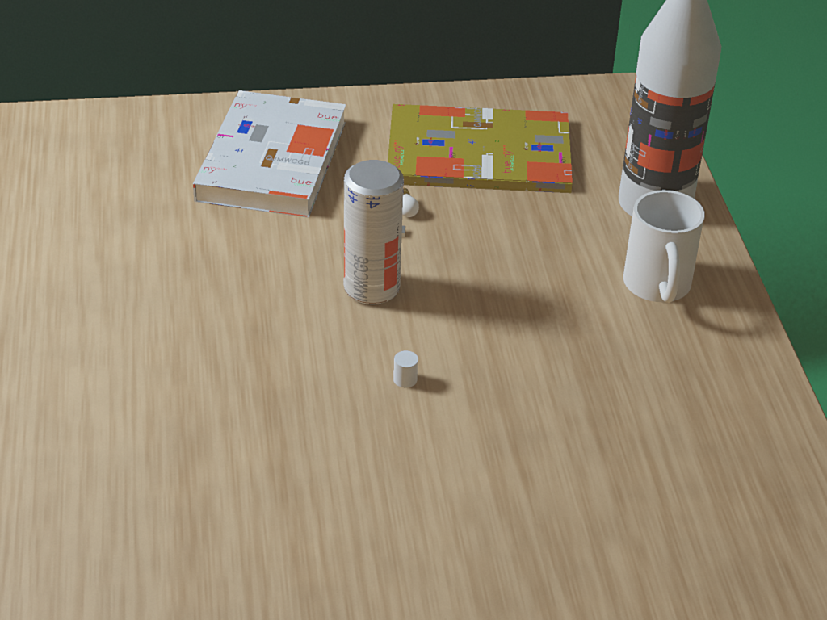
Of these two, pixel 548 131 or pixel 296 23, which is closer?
pixel 548 131

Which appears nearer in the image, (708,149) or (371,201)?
(371,201)

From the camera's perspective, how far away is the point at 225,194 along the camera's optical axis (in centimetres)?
161.4

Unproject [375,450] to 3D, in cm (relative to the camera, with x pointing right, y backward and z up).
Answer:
(-3.2, -136.9, -11.9)

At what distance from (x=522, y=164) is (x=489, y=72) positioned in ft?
1.439

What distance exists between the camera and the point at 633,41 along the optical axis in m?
3.351

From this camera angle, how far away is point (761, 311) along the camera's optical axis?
1525mm

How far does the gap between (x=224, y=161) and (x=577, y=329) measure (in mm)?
410

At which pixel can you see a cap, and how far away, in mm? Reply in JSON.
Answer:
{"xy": [405, 369], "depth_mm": 1415}

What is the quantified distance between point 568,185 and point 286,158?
290 mm

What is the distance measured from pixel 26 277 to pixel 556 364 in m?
0.506

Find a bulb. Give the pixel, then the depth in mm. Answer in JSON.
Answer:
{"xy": [409, 204], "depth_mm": 1604}

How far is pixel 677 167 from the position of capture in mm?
1579

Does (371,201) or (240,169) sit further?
(240,169)

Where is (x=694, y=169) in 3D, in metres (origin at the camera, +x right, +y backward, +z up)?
(0.278, -1.595, 0.139)

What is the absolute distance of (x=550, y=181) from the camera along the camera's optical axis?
5.415 ft

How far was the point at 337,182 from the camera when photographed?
165.9 cm

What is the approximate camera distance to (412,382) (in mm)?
1427

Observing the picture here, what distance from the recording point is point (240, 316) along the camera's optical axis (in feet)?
4.904
